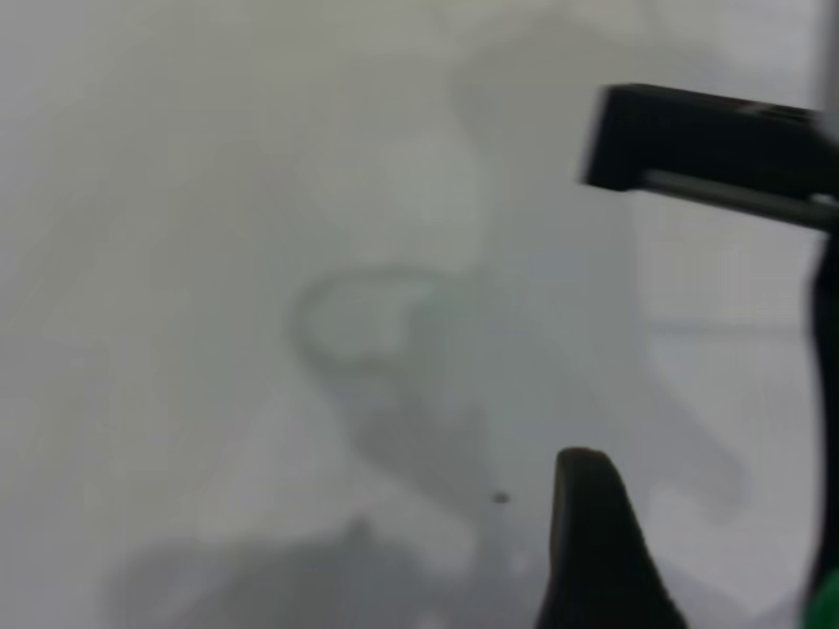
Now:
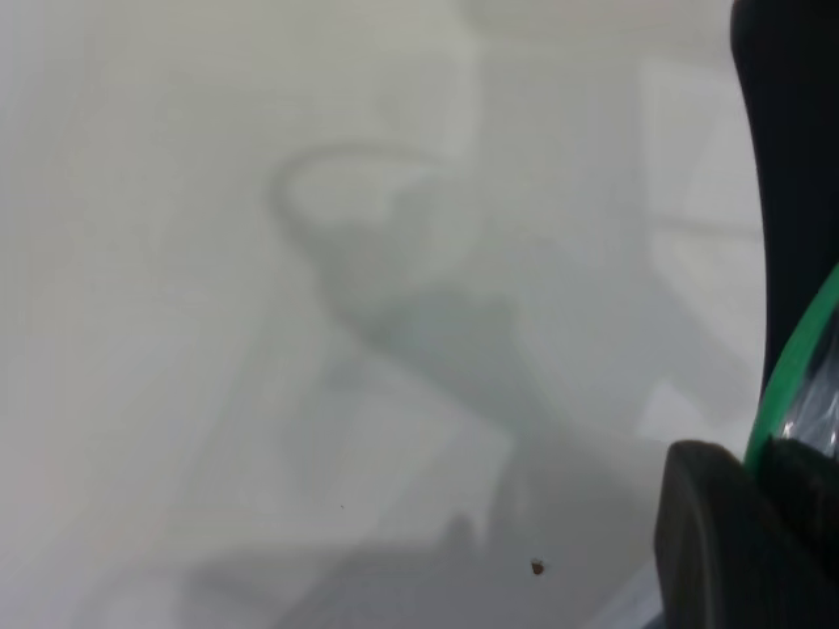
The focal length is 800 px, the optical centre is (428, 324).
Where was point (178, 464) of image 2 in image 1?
[179, 413]
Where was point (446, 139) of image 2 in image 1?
[433, 139]
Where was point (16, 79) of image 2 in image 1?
[38, 54]
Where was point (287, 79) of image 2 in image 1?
[291, 74]
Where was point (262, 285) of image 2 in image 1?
[261, 258]
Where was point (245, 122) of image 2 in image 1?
[251, 110]
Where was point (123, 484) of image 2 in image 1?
[128, 428]
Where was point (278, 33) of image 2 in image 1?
[284, 31]
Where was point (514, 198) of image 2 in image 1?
[492, 197]
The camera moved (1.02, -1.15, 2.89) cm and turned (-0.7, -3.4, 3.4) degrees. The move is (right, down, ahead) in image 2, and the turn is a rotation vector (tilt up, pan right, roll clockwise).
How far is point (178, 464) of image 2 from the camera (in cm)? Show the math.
Match in image 1: (179, 413)
Lens distortion: small
With the camera's turn undone = (179, 413) rotated by (0.7, 3.4, -3.4) degrees = (236, 415)
Shift in x = 236 − 178 = 58 px
Pixels from centre = 236 − 428 = -192 px
Depth = (focal length × move right − pixels from centre × move ahead) ÷ shift = (800 × 1.02 − (-192) × 2.89) ÷ 58 = (816 − (-554.88)) ÷ 58 = 1370.88 ÷ 58 = 23.6 cm
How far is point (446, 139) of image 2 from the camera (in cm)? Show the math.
Match in image 1: (433, 139)
Lens distortion: small
With the camera's turn undone = (433, 139) rotated by (0.7, 3.4, -3.4) degrees = (469, 127)
Shift in x = 469 − 446 = 23 px
Pixels from centre = 469 − 428 = 41 px
Depth = (focal length × move right − pixels from centre × move ahead) ÷ shift = (800 × 1.02 − 41 × 2.89) ÷ 23 = (816 − 118.49) ÷ 23 = 697.51 ÷ 23 = 30.3 cm
